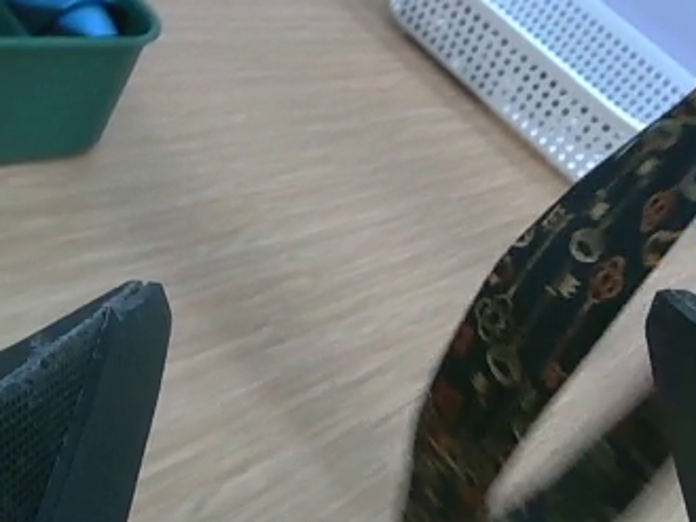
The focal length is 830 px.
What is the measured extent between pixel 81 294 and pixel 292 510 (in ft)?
0.454

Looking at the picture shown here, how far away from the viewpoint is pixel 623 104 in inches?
34.02

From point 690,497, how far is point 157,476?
25.9 cm

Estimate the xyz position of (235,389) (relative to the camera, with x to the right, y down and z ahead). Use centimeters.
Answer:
(-5.1, 5.9, 39.5)

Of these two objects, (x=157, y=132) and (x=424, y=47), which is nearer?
(x=157, y=132)

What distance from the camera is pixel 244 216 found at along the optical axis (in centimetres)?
48.8

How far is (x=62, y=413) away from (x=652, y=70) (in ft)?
2.754

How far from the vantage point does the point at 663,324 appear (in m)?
0.140

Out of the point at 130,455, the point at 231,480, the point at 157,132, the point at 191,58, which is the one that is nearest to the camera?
the point at 130,455

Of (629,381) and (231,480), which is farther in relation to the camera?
(629,381)

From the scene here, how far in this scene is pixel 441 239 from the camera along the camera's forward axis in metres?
0.560

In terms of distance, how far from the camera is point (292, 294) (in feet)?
1.505

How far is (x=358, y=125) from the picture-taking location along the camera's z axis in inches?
24.52

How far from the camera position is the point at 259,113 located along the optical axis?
575 mm

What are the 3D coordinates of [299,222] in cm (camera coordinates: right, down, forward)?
(-2.8, -2.3, 50.5)

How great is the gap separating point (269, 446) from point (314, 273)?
0.410 feet

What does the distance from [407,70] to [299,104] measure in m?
0.164

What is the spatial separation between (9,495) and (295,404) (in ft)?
1.012

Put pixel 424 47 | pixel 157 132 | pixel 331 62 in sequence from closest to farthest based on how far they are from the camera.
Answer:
pixel 157 132 < pixel 331 62 < pixel 424 47

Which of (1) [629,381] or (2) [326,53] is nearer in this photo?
(1) [629,381]

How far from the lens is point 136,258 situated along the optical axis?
42.7 centimetres

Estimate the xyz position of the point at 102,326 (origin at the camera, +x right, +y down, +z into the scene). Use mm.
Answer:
(-36, 9, 126)

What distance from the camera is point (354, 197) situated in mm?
553
